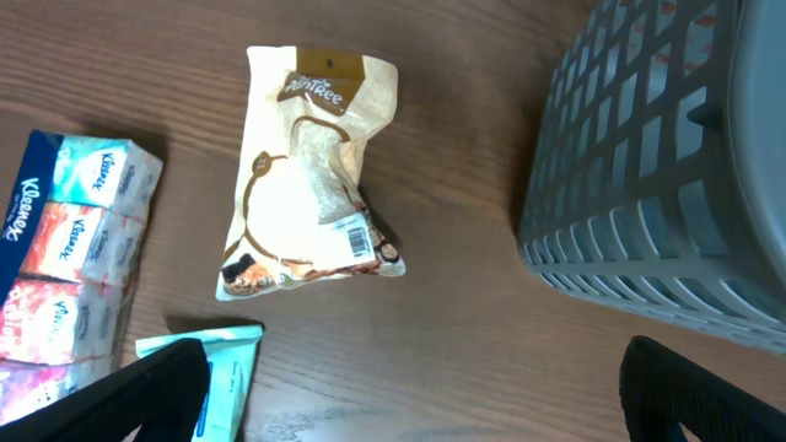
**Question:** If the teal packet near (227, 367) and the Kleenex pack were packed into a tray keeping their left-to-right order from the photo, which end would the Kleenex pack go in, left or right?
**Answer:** Left.

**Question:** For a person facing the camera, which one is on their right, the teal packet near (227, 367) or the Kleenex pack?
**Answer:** The Kleenex pack.

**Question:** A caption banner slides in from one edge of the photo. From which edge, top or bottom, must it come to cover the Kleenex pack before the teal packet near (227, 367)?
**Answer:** Top.

